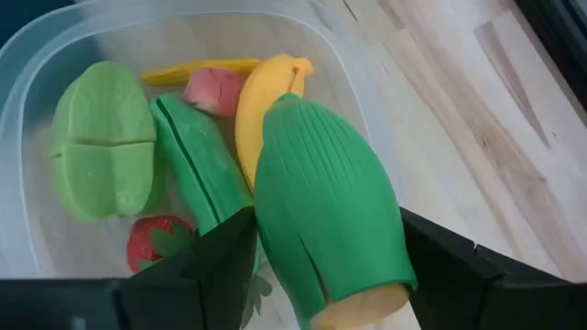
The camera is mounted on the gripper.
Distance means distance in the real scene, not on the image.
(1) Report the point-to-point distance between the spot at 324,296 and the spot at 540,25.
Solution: 277 mm.
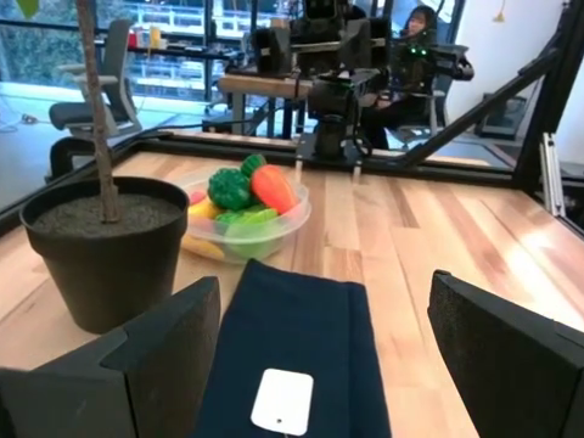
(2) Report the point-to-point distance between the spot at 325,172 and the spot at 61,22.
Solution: 4559 mm.
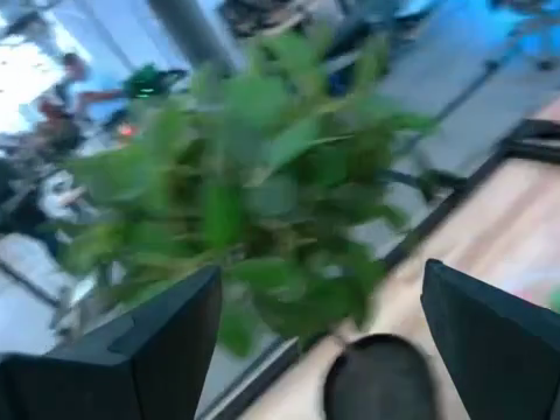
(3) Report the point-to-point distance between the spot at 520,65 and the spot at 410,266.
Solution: 2479 mm.
